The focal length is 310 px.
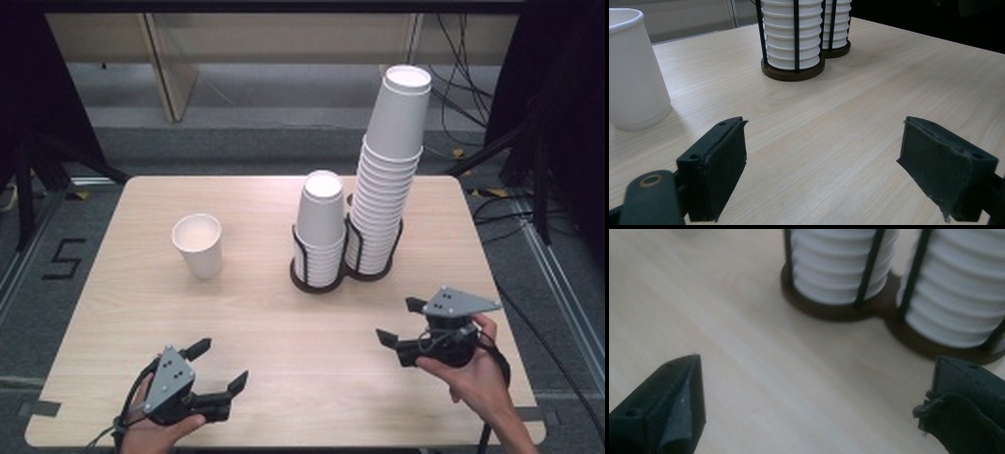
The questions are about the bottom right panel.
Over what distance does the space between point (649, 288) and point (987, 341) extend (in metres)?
0.305

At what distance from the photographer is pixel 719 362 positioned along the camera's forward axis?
0.800ft

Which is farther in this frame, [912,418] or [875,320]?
[875,320]

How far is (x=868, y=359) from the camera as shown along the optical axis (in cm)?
24.8

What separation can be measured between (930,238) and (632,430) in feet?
0.661

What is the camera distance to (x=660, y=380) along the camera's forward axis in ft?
0.248

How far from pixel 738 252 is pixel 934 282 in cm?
21.7

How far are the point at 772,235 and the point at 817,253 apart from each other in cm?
15.2

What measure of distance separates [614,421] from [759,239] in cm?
33.5

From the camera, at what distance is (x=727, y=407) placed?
218 millimetres

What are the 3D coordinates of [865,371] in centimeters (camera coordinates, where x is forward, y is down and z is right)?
(24.0, 2.3, 4.4)

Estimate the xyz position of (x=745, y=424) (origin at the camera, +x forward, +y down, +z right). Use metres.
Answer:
(0.209, 0.057, -0.042)

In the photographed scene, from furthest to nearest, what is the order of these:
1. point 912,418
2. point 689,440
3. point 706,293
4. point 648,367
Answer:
point 706,293, point 648,367, point 912,418, point 689,440

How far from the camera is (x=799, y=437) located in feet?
0.669

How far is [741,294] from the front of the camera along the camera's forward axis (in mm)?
300

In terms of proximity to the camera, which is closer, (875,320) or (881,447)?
(881,447)

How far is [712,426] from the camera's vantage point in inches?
8.19

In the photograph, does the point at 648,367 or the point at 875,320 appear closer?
the point at 648,367

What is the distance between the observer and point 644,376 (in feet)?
0.768

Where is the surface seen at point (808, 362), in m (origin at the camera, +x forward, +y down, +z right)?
(0.245, 0.017, 0.001)

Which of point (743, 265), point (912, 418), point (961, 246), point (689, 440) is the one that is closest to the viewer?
point (689, 440)

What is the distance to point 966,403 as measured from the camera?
82 millimetres

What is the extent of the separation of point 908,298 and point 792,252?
0.100 metres
